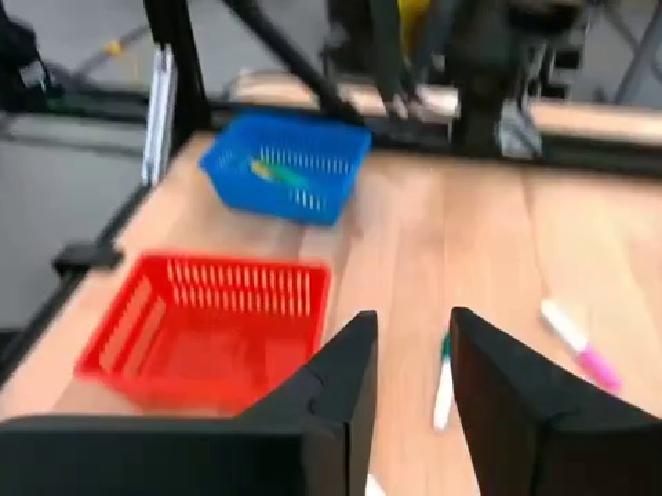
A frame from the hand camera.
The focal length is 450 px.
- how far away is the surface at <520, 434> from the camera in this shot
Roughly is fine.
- Approximately 6 centimeters.
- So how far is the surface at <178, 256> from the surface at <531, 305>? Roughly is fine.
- Approximately 31 centimeters.
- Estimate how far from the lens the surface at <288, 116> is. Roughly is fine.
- Approximately 58 centimeters.
